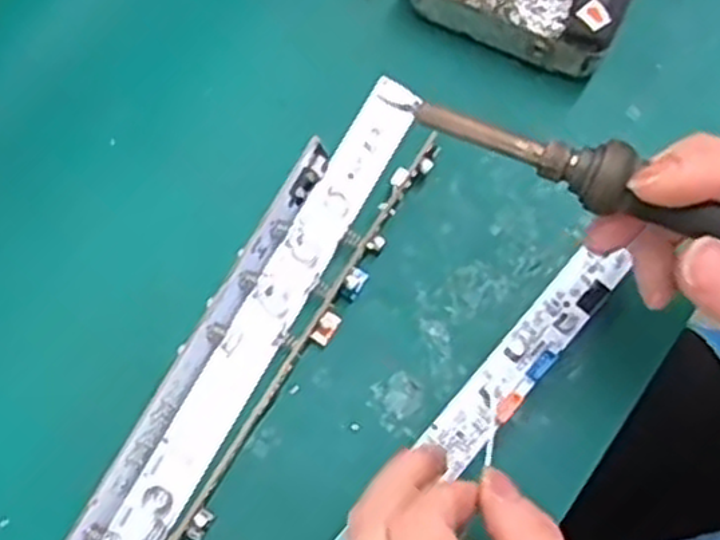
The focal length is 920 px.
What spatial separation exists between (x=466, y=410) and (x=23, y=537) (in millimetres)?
198

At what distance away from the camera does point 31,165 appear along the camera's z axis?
1.337 ft

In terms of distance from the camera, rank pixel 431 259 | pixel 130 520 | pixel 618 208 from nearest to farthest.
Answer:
1. pixel 618 208
2. pixel 130 520
3. pixel 431 259

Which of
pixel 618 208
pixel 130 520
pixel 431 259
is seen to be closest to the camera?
pixel 618 208

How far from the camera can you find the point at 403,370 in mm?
384

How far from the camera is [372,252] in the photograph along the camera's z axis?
1.292 ft

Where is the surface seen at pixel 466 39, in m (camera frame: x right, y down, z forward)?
(0.048, -0.103, 0.421)

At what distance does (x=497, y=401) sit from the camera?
367 mm

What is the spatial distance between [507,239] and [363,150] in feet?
0.240

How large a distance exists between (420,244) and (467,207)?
2.7 cm

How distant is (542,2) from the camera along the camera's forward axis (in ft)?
1.380

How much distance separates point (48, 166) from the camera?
0.409 meters

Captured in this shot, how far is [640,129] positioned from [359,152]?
12.9 centimetres

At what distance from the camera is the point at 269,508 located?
1.207 feet

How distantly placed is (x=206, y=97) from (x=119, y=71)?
0.040m

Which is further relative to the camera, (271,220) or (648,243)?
(271,220)

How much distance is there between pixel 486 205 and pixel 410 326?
0.064 m

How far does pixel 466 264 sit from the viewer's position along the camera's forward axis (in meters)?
0.396

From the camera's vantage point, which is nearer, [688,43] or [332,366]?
[332,366]

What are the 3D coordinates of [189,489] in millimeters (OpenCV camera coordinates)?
(-68, 87, 361)

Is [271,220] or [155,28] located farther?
[155,28]

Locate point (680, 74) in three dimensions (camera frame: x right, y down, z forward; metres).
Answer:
(0.146, -0.088, 0.421)

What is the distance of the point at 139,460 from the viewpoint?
36.1cm
